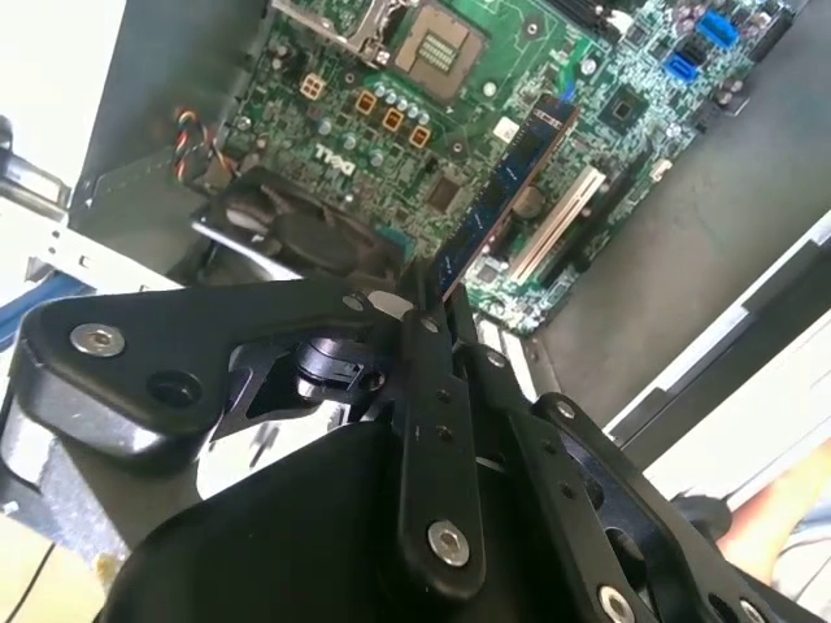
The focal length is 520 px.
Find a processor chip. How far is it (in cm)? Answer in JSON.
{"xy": [439, 51], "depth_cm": 28.9}
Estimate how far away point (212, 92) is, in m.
0.276
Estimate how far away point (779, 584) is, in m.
0.764
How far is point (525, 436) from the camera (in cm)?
8.9
